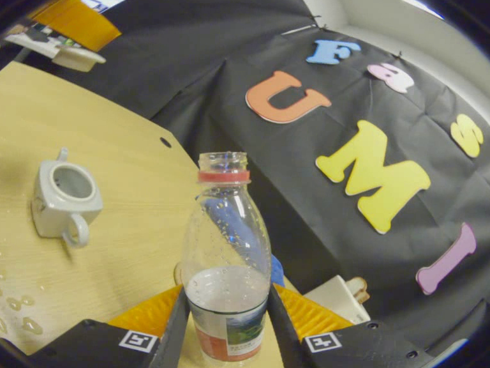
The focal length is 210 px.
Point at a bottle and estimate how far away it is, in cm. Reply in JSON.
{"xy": [226, 255], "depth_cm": 10.9}
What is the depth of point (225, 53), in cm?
68.7
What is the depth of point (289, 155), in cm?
69.0
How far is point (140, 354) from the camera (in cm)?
5.6
